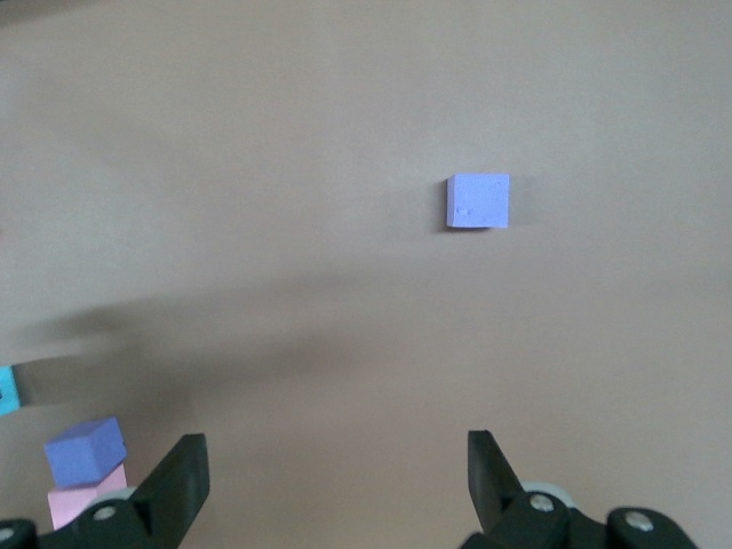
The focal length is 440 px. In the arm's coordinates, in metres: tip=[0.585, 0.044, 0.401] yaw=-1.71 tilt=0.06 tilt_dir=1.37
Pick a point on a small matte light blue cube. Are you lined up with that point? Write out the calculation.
Small matte light blue cube: pixel (476, 195)
Going straight down, the gripper lands at: (376, 287)
Gap right in the image ≈ 0.114 m
Gap up in the image ≈ 0.111 m
Image right, in the arm's axes = (cos(yaw), sin(yaw)) = (cos(-1.71), sin(-1.71)) = (-0.139, -0.990)
Image up, in the arm's axes = (-sin(yaw), cos(yaw)) = (0.990, -0.139)
Move = gap right × image right + gap up × image up = 0.114 × (-0.139, -0.990) + 0.111 × (0.990, -0.139) = (0.094, -0.128) m
Target = tip + move = (0.585, 0.044) + (0.094, -0.128) = (0.679, -0.084) m
Length of the move = √(0.094² + (-0.128)²) = 0.159 m
Lined up (within 0.02 m)? 0.159 ≥ 0.02, so no
